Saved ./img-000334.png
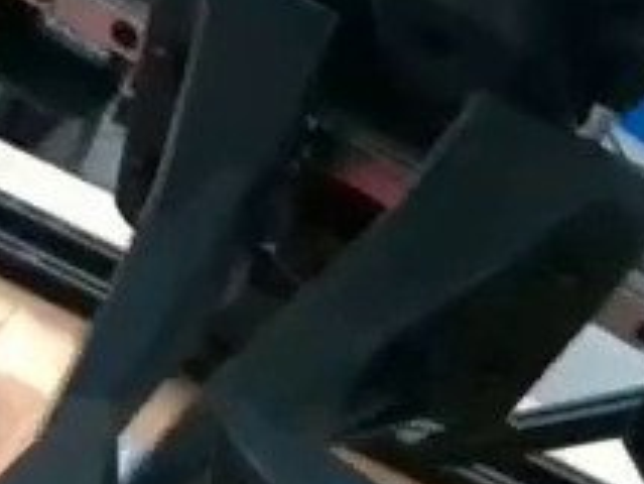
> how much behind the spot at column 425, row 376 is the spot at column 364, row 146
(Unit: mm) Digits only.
27
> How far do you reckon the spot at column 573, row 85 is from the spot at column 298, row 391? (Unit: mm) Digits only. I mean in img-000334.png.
79
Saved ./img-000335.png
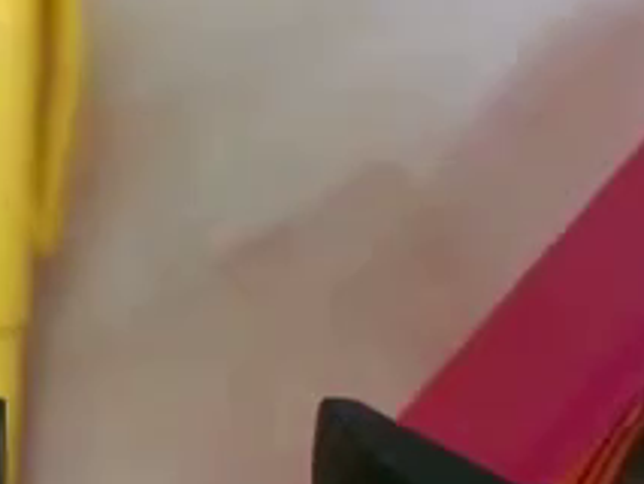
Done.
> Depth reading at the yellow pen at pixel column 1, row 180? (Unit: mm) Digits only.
123
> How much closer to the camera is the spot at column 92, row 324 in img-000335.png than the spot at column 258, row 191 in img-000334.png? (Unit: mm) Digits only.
41
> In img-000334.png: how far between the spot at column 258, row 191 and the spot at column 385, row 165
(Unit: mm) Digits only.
30
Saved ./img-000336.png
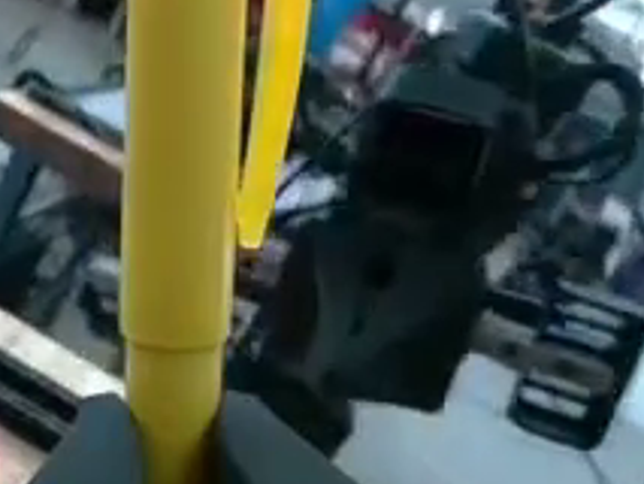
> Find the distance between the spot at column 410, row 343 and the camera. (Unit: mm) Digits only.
403
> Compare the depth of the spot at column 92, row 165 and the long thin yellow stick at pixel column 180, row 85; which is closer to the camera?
long thin yellow stick at pixel column 180, row 85
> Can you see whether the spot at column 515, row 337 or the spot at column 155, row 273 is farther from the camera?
spot at column 515, row 337
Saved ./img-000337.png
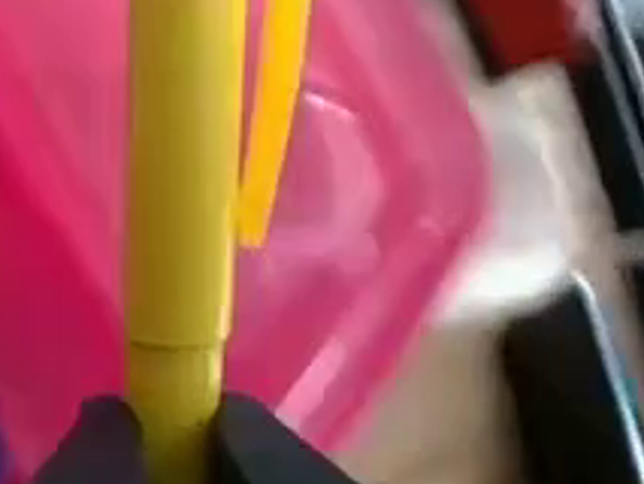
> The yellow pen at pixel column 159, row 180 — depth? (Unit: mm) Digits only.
89
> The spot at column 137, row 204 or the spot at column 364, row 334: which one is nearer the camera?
spot at column 137, row 204
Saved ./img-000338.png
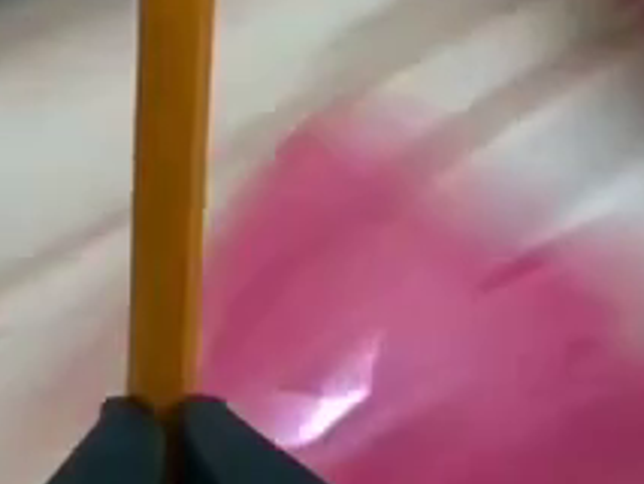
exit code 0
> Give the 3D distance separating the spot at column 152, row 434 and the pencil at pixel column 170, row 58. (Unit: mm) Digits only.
36
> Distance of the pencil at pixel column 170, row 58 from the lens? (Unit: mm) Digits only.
95
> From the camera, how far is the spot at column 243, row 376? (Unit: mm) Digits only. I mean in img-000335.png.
133
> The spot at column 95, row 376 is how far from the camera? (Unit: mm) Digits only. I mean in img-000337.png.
203
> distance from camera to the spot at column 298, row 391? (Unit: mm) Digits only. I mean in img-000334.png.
146
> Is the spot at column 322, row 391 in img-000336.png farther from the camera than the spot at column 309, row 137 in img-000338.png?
Yes.
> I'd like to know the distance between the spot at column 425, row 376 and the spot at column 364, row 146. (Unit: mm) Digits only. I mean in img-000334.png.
48
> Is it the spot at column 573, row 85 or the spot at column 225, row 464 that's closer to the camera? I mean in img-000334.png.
spot at column 225, row 464
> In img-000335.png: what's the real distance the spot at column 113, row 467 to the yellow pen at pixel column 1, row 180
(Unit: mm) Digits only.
42
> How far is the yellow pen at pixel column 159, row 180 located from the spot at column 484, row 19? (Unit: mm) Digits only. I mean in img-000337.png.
405
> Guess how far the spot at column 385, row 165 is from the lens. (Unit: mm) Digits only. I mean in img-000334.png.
189
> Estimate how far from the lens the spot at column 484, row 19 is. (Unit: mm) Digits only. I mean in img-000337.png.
474
